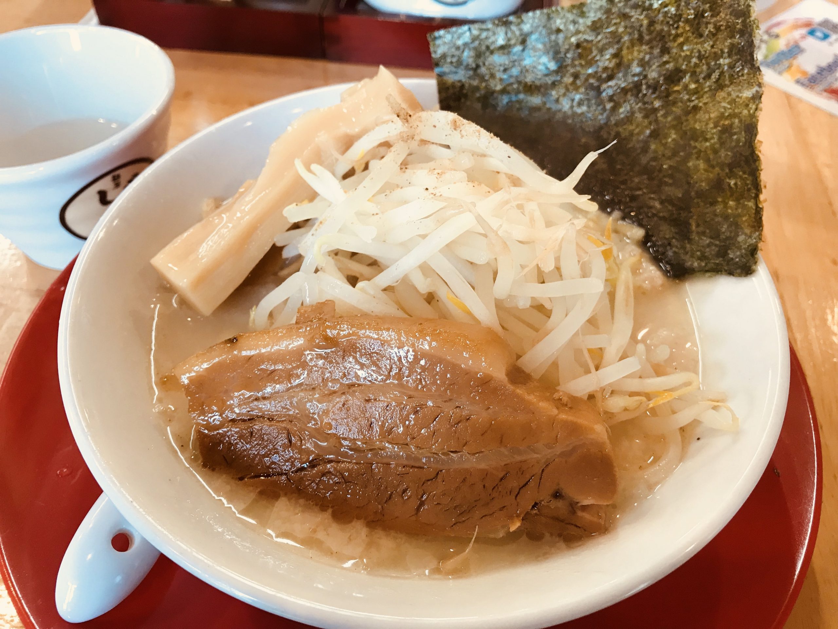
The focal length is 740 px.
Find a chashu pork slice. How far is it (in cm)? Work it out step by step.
Position in the image: (403, 426)
Endpoints: (178, 376), (614, 473)
Apparent size = √((614 − 178)² + (473 − 376)²) = 447 px
Actual size ≈ 11.7 cm
Depth = focal length × actual size / apparent size = 740 × 11.7 / 447 = 19.4 cm
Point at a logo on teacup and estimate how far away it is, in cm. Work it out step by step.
Position in the image: (98, 197)
Endpoints: (64, 228), (150, 158)
Apparent size = √((150 − 64)² + (228 − 158)²) = 111 px
Actual size ≈ 3.9 cm
Depth = focal length × actual size / apparent size = 740 × 3.9 / 111 = 26.0 cm
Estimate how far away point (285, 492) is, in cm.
20.6
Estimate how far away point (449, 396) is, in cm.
19.0
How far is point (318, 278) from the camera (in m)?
0.23
